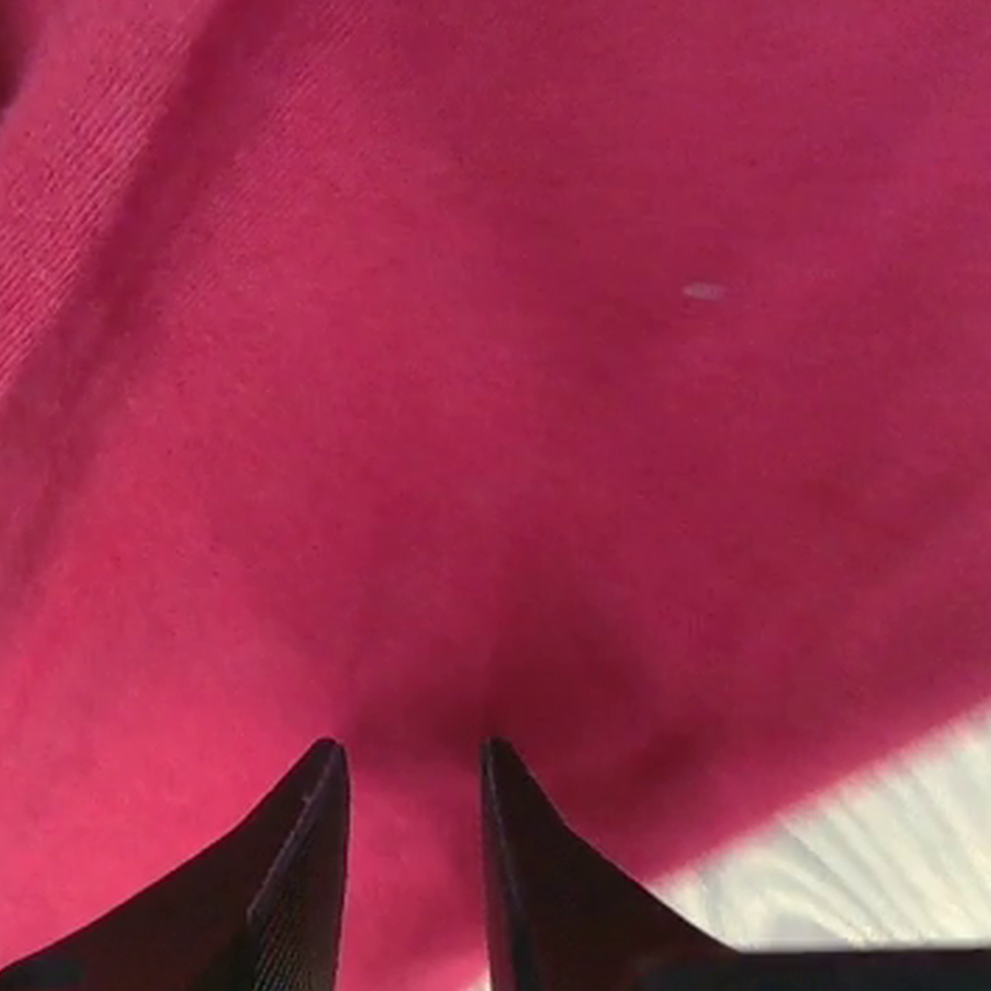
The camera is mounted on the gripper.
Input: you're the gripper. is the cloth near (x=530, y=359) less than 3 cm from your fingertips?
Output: No.
